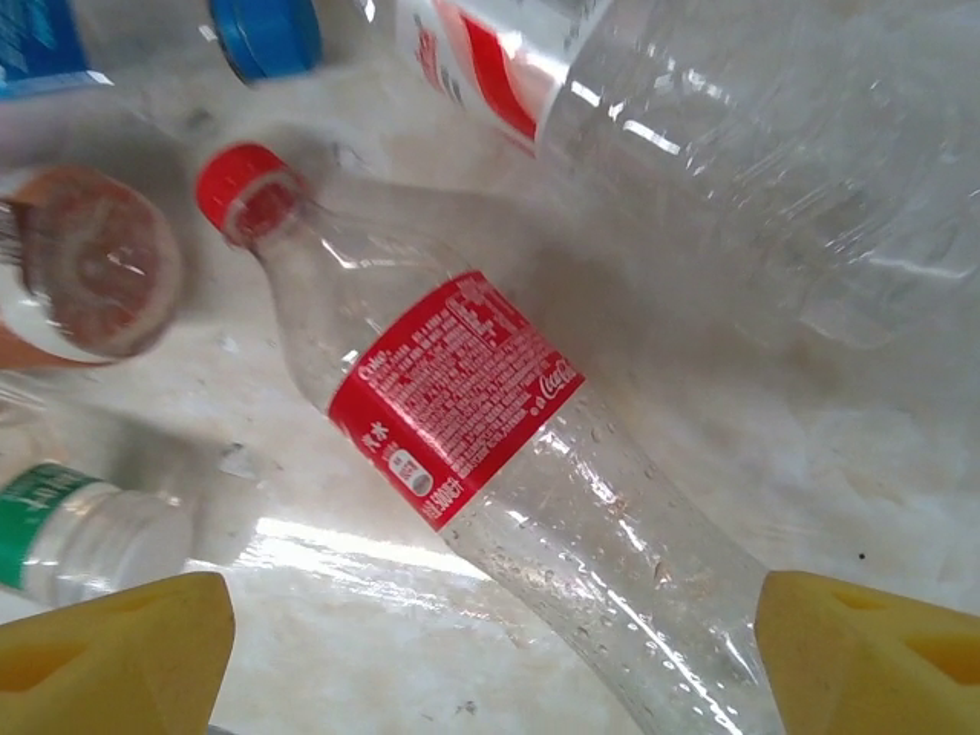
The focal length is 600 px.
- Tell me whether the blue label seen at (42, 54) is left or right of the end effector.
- left
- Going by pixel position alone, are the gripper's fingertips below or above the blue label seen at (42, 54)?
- below
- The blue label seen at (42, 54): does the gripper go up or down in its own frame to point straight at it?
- up
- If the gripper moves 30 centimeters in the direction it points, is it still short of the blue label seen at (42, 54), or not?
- no
